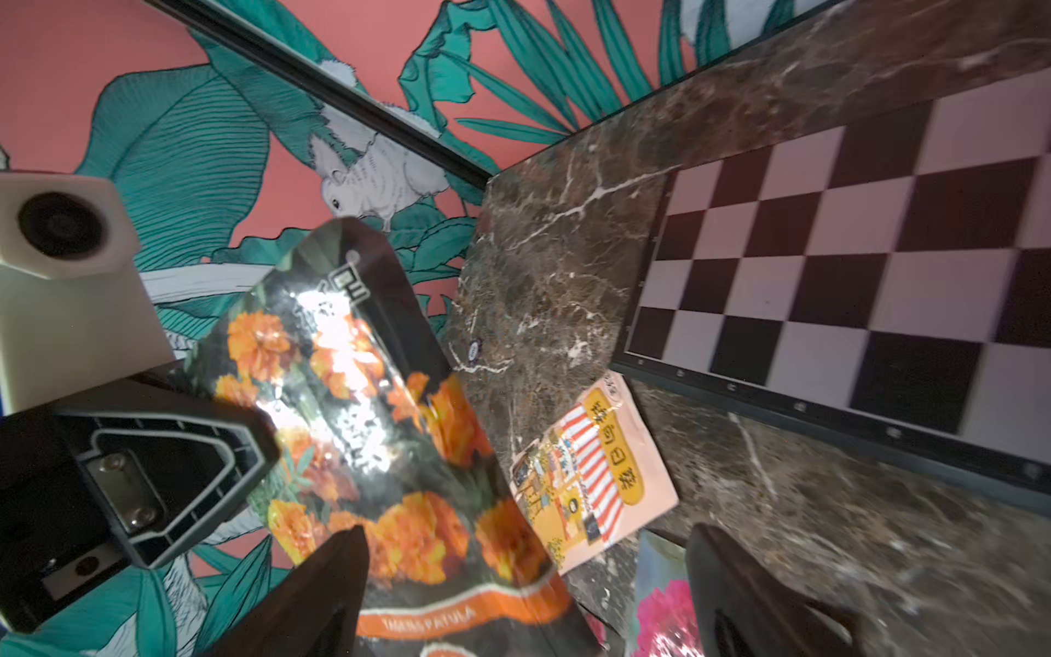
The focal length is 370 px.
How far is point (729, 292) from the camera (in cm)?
20.9
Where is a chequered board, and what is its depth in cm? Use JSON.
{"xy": [848, 277], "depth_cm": 16.4}
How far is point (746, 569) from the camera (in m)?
0.075
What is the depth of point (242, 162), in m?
0.561
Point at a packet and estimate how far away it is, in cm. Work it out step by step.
Location: (593, 487)
Endpoints: (558, 421), (627, 534)
Apparent size = sqrt((627 - 558)**2 + (534 - 421)**2) = 132 px
Real size ~ 10.4 cm
Distance from the camera = focal length * real size / apparent size = 370 * 10.4 / 132 = 29.2 cm
